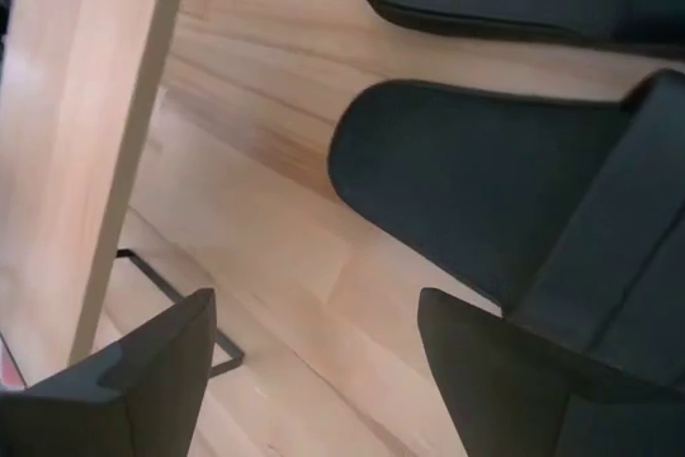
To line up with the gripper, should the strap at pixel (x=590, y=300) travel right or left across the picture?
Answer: left
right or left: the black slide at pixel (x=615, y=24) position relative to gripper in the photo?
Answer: right
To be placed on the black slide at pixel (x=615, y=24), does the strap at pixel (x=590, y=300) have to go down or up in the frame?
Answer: up
